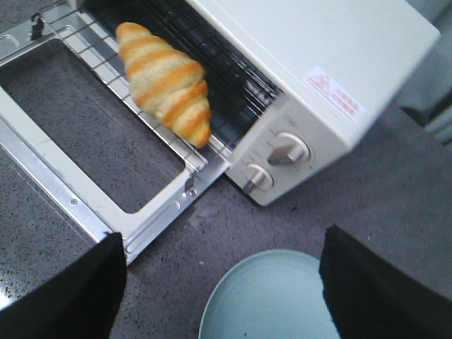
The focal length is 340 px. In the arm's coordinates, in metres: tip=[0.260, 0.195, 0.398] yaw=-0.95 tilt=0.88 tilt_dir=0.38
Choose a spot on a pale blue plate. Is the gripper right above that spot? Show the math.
Pale blue plate: at (269, 296)
Where the gripper would land: (158, 318)
Error right in the image ≈ 0.122 m
Error up in the image ≈ 0.020 m
Image right, in the arm's axes = (cos(yaw), sin(yaw)) = (cos(-0.95), sin(-0.95)) = (0.582, -0.813)
Image up, in the arm's axes = (-sin(yaw), cos(yaw)) = (0.813, 0.582)
Move = error right · image right + error up · image up = 0.122 · (0.582, -0.813) + 0.020 · (0.813, 0.582) = (0.087, -0.088) m
Goal = tip + move = (0.260, 0.195) + (0.087, -0.088) = (0.347, 0.107) m
Length of the move = √(0.087² + (-0.088)²) = 0.124 m
Lined up (within 0.02 m)? 0.124 ≥ 0.02, so no
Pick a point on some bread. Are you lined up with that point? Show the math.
Bread: at (168, 85)
Where the gripper would land: (158, 318)
Error right in the image ≈ -0.014 m, ignoring height (the point only appears right of the landing spot because of the viewpoint)
Error up in the image ≈ 0.195 m
Image right, in the arm's axes = (cos(yaw), sin(yaw)) = (cos(-0.95), sin(-0.95)) = (0.582, -0.813)
Image up, in the arm's axes = (-sin(yaw), cos(yaw)) = (0.813, 0.582)
Move = error right · image right + error up · image up = -0.014 · (0.582, -0.813) + 0.195 · (0.813, 0.582) = (0.150, 0.125) m
Goal = tip + move = (0.260, 0.195) + (0.150, 0.125) = (0.410, 0.320) m
Length of the move = √(0.150² + 0.125²) = 0.195 m
Lined up (within 0.02 m)? 0.195 ≥ 0.02, so no
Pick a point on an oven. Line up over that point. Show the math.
Oven: at (304, 74)
Where the gripper would land: (158, 318)
Error right in the image ≈ 0.085 m
Error up in the image ≈ 0.160 m
Image right, in the arm's axes = (cos(yaw), sin(yaw)) = (cos(-0.95), sin(-0.95)) = (0.582, -0.813)
Image up, in the arm's axes = (-sin(yaw), cos(yaw)) = (0.813, 0.582)
Move = error right · image right + error up · image up = 0.085 · (0.582, -0.813) + 0.160 · (0.813, 0.582) = (0.180, 0.024) m
Goal = tip + move = (0.260, 0.195) + (0.180, 0.024) = (0.440, 0.219) m
Length of the move = √(0.180² + 0.024²) = 0.182 m
Lined up to begin with (within 0.02 m)? 0.182 ≥ 0.02, so no
